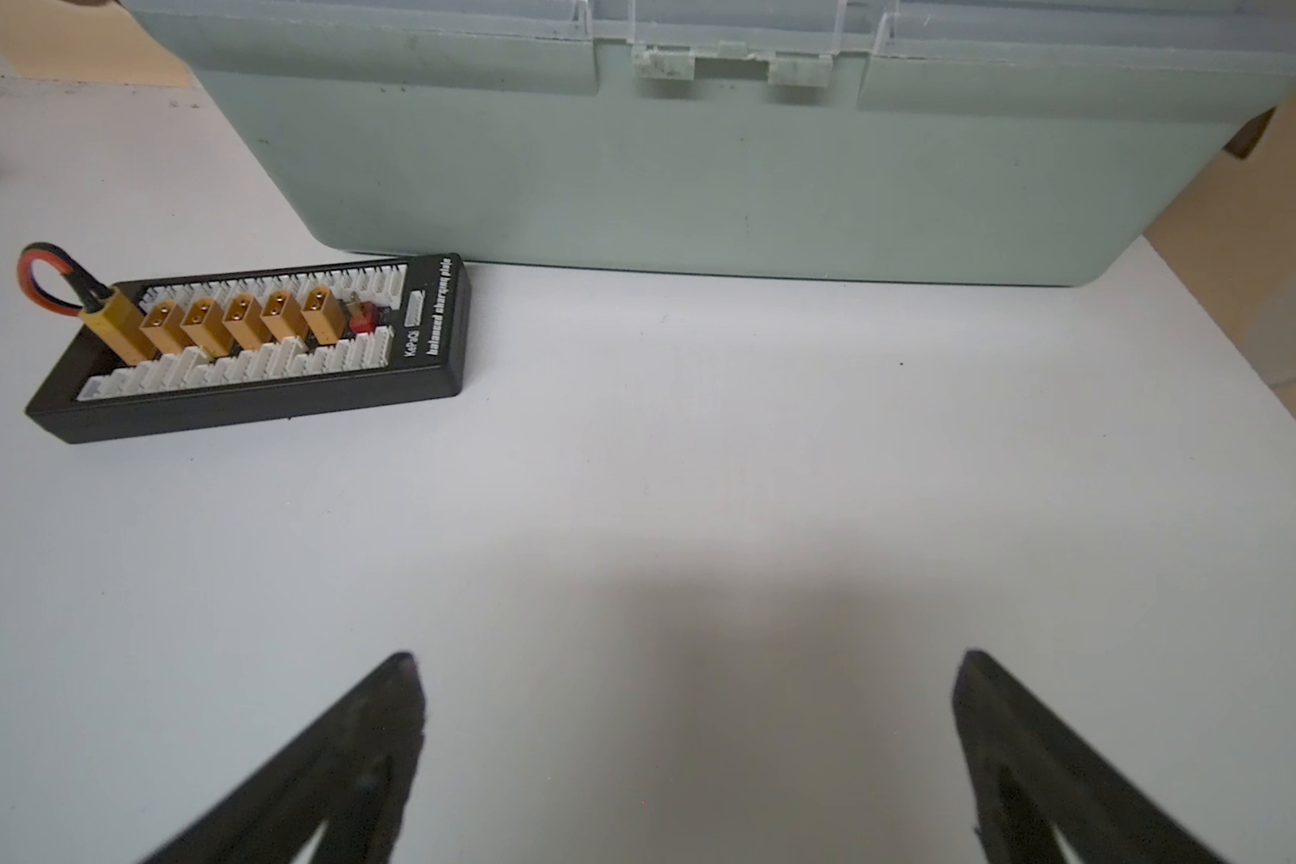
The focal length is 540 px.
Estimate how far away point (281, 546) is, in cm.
17.9
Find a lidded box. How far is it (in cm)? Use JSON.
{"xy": [734, 162], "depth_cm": 20.3}
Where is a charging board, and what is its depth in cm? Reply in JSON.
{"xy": [264, 353], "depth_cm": 20.6}
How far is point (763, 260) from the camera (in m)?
0.25
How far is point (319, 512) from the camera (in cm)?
18.7
